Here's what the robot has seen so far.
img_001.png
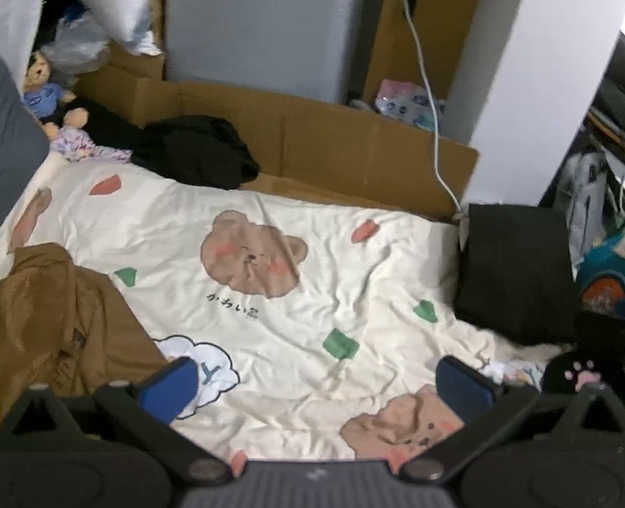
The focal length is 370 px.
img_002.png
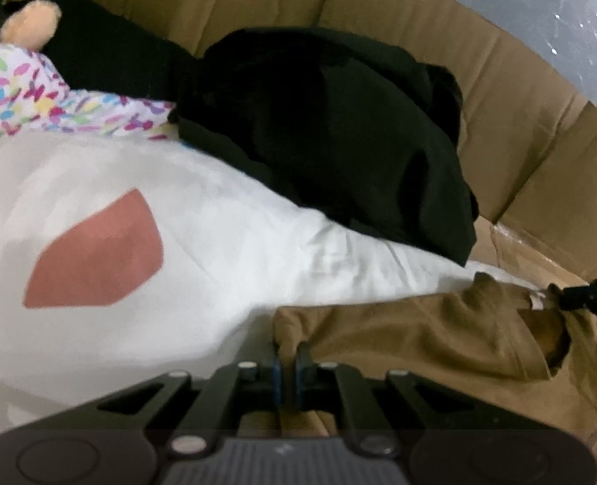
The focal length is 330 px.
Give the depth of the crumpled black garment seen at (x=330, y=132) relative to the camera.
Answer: It's about 214 mm away.
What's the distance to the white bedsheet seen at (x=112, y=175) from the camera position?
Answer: The camera is 161 mm from the white bedsheet seen at (x=112, y=175).
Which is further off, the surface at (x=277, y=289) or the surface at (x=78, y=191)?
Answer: Farther: the surface at (x=277, y=289)
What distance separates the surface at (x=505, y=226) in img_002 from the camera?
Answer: Close to 367 mm.
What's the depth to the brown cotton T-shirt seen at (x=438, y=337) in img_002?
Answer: 175 mm or so.
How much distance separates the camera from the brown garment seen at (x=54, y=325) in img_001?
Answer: Roughly 517 mm.
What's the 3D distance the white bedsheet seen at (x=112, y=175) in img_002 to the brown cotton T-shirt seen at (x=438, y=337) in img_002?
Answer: Looks like 212 mm.
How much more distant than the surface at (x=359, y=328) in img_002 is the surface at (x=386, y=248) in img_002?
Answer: Around 78 mm, I think.
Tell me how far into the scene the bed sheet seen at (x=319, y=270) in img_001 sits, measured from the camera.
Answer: 714 mm or so.
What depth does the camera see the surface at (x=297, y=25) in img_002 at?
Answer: 283 mm.
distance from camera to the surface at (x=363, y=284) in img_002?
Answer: Around 226 mm.
